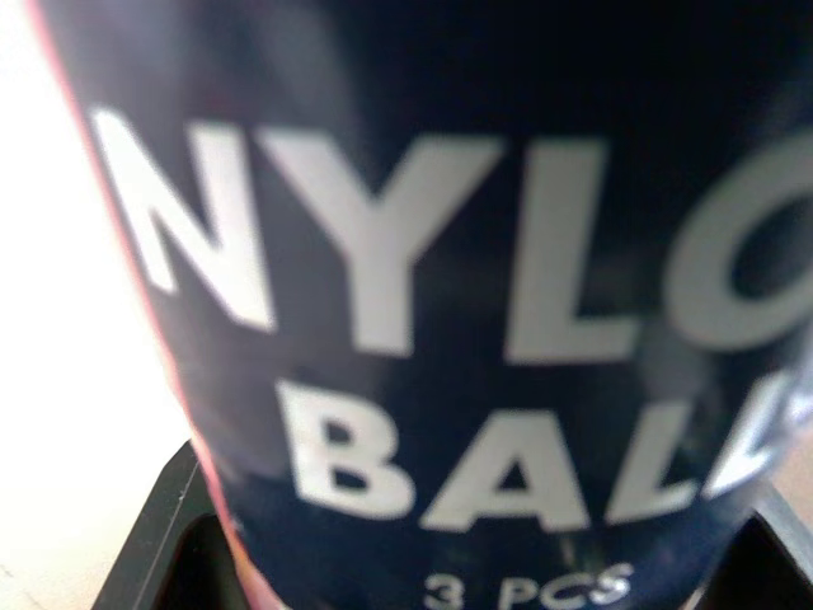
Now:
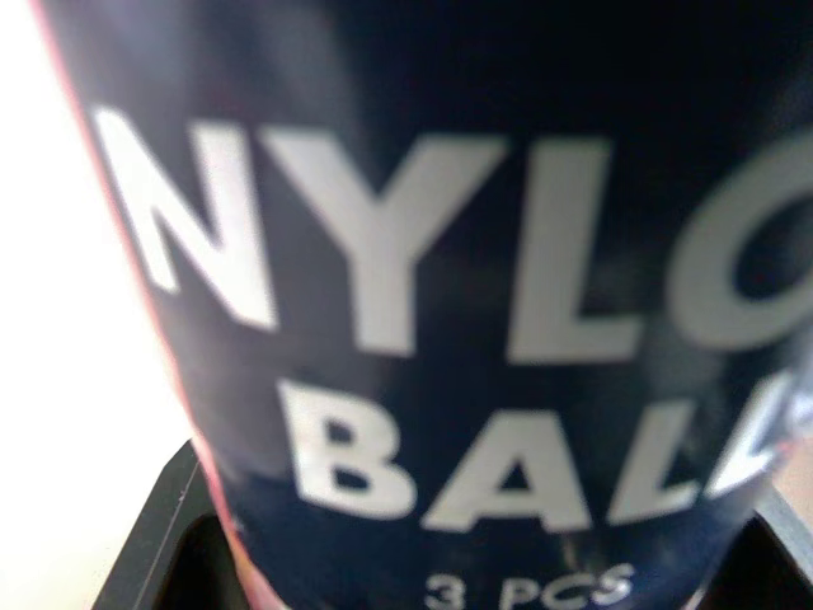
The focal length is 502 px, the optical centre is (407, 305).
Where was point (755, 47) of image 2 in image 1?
on the gripper
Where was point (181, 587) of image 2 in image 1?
on the gripper
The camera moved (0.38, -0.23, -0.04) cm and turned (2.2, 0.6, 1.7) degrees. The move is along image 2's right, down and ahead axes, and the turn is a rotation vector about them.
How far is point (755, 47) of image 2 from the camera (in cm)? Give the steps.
Same point in image 1: it moves with the camera, so can't triangulate
Depth: about 3.1 cm
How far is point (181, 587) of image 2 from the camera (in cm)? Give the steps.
Same point in image 1: it moves with the camera, so can't triangulate
Depth: about 6.0 cm
